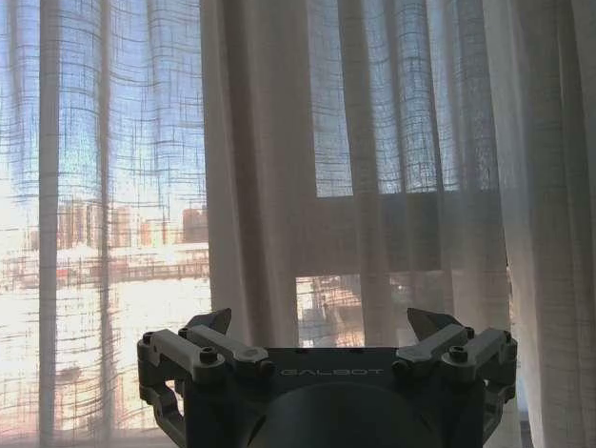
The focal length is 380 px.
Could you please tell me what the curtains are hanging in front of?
The curtains are hanging in front of a window.
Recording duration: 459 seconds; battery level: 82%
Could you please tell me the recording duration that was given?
459 seconds
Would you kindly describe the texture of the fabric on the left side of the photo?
The fabric is thin and see-through, with fine, irregular horizontal threads and vertical folds.
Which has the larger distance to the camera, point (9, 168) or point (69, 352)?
It would be point (9, 168).
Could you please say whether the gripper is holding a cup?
No, it isn't.
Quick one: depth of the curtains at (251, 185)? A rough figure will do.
Approximately 27 inches.
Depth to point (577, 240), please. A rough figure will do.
Around 24 inches.
